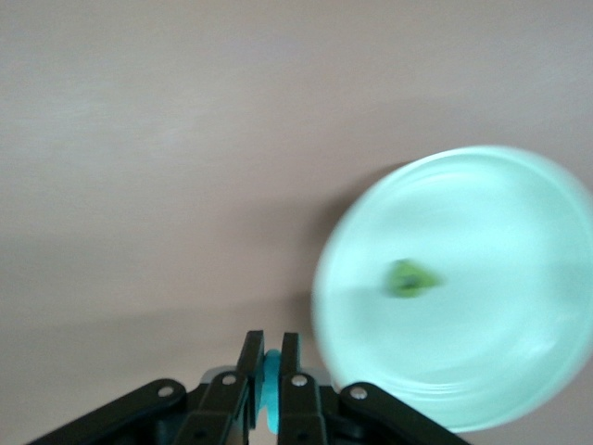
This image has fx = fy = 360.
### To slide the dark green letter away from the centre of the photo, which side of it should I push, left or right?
Left

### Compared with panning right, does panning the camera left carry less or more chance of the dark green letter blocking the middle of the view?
Less

